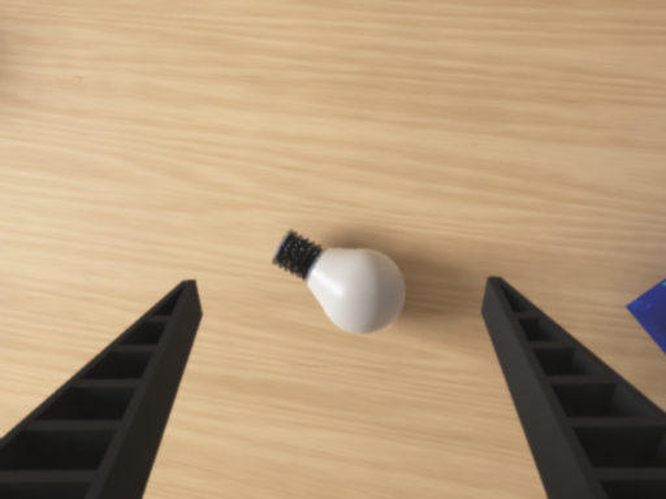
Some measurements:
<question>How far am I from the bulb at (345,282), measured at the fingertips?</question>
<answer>Approximately 0.9 inches.</answer>
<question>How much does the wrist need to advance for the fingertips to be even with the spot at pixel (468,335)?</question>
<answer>Approximately 1.1 inches.</answer>
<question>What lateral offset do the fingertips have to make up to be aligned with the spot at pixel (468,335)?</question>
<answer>Close to 1.8 inches to the right.</answer>
